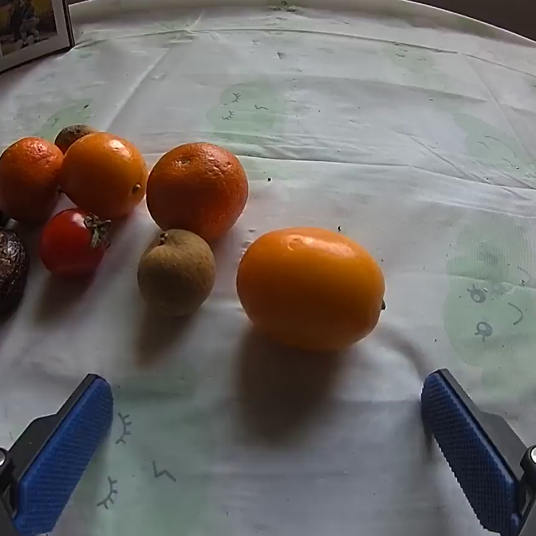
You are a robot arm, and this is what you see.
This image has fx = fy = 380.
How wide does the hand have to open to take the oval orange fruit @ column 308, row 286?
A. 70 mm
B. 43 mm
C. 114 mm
B.
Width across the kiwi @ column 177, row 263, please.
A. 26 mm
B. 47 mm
A.
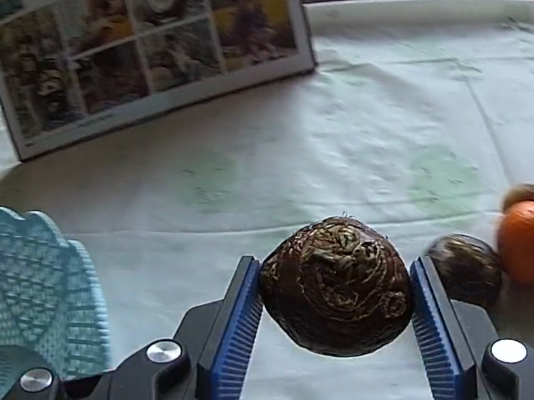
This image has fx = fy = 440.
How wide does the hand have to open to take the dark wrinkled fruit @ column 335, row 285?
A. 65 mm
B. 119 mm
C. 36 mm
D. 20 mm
C.
